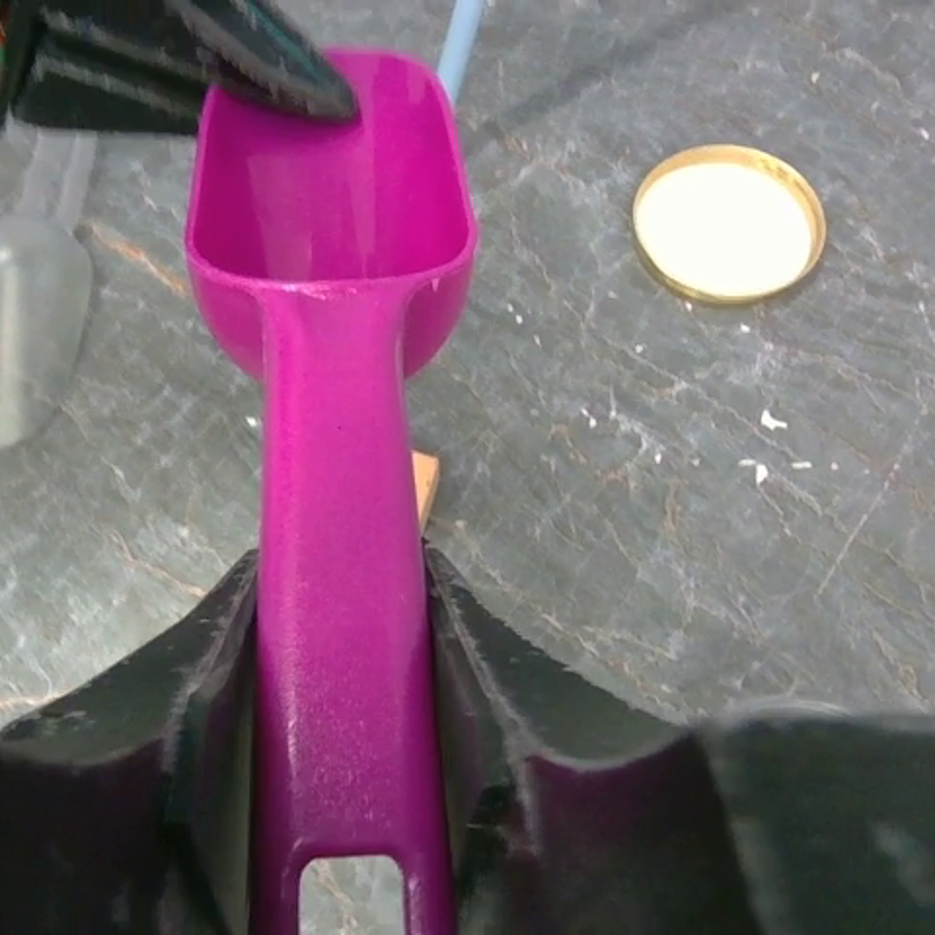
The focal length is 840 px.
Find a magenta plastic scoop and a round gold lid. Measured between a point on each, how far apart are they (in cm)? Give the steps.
Magenta plastic scoop: pixel (330, 228), depth ≈ 21.6 cm
Round gold lid: pixel (725, 205), depth ≈ 40.0 cm
Gap in the image plane ≈ 19.5 cm
Depth gap = 40.0 - 21.6 = 18.4 cm
Total distance = √(gap in the image plane² + depth gap²) = √(19.5² + 18.4²) = 26.8 cm
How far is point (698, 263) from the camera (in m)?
0.390
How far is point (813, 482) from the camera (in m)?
0.351
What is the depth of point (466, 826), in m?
0.094
